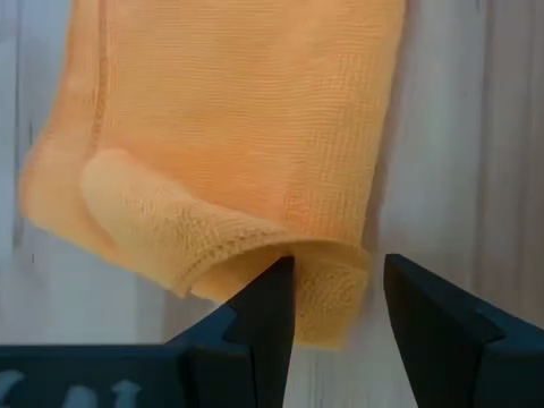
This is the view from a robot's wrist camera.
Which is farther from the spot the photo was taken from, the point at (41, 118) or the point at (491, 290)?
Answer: The point at (41, 118)
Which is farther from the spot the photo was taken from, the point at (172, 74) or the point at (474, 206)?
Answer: The point at (172, 74)
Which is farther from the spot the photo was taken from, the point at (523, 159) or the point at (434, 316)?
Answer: The point at (523, 159)
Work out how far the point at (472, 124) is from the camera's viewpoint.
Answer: ~11.2 cm
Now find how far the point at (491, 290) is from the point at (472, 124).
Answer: ~5.4 cm
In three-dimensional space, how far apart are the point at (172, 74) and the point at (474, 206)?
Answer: ~12.7 cm
